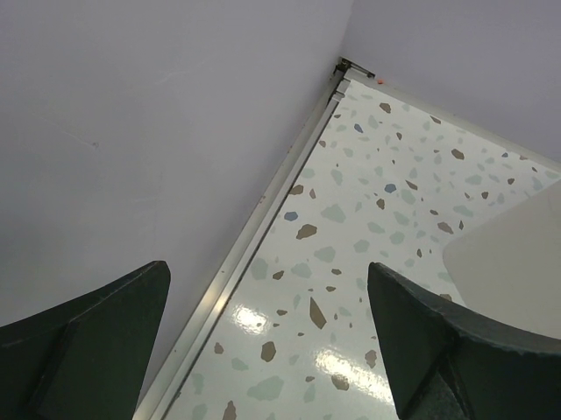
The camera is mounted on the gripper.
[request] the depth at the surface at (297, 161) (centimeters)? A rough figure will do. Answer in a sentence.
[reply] The estimated depth of the surface at (297, 161) from the camera is 44 centimeters.
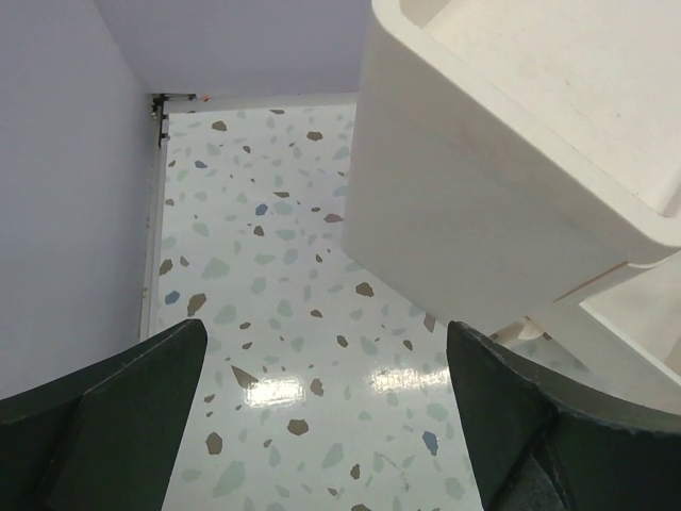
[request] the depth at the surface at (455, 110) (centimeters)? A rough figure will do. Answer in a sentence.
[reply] The estimated depth of the surface at (455, 110) from the camera is 20 centimeters.
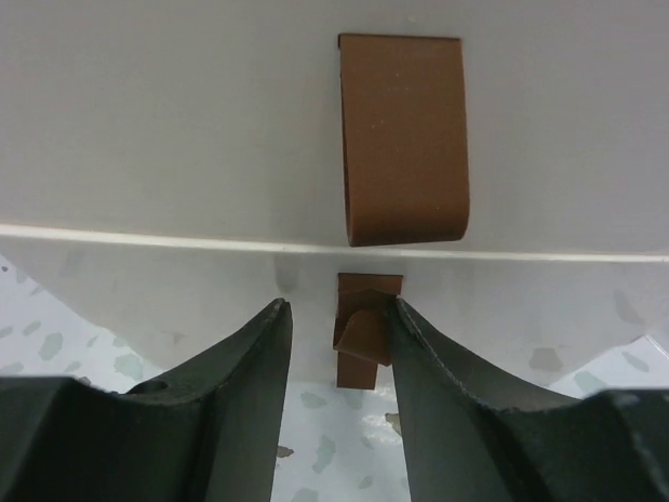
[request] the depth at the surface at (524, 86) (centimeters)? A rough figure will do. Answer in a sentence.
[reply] The estimated depth of the surface at (524, 86) from the camera is 8 centimeters.
